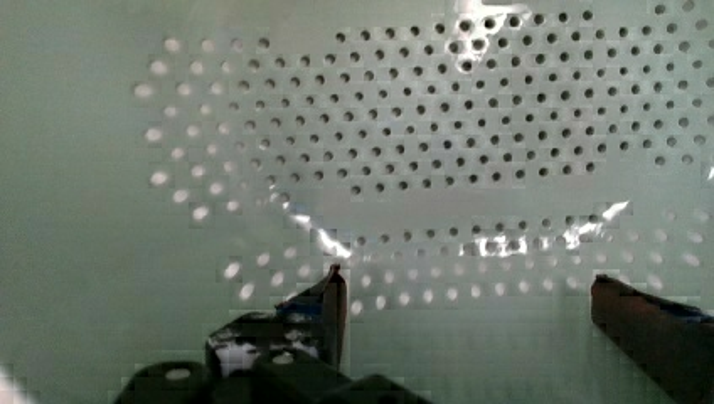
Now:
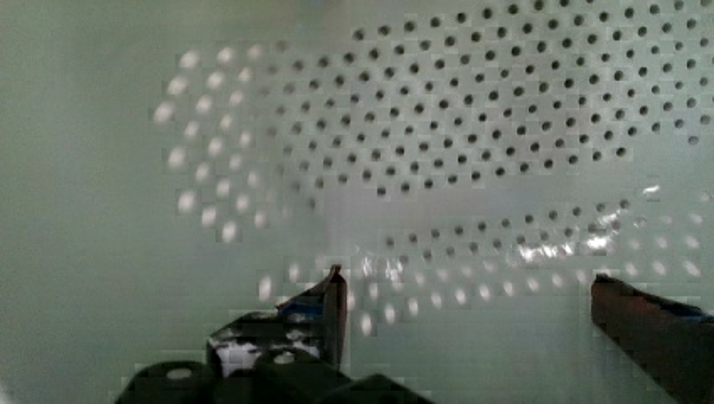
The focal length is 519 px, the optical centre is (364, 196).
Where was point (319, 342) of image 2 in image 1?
on the gripper
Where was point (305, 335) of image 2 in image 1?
on the gripper
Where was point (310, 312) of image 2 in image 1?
on the gripper
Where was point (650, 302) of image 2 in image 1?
on the gripper
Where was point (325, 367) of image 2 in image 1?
on the gripper
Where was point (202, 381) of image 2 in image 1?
on the gripper
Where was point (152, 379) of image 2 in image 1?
on the gripper
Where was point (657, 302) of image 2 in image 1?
on the gripper
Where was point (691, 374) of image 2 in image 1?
on the gripper
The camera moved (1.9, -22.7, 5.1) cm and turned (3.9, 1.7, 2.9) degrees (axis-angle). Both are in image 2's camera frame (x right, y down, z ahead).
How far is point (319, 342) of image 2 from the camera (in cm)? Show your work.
In image 1: it moves with the camera, so can't triangulate
Depth by eye: about 11.3 cm
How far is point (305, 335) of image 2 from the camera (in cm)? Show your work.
In image 1: it moves with the camera, so can't triangulate
Depth by eye: about 11.4 cm
